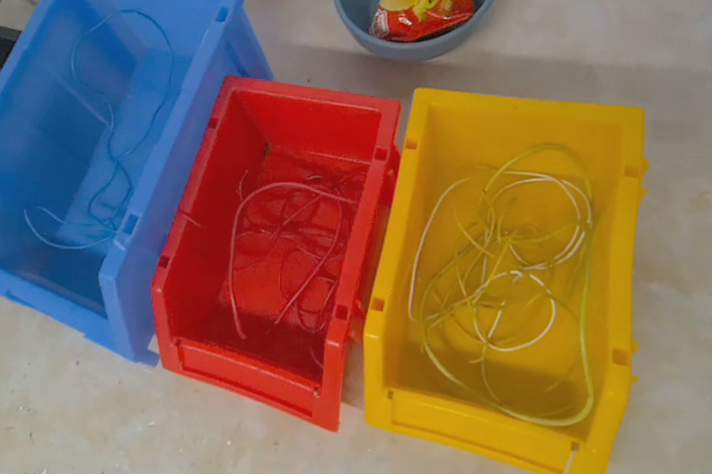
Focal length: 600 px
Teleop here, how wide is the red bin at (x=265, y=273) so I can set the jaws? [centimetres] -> about 12.2 centimetres
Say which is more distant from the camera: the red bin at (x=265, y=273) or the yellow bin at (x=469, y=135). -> the red bin
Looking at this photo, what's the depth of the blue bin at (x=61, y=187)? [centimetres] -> about 47.1 centimetres
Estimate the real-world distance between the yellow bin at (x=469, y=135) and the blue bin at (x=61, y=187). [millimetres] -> about 304 millimetres
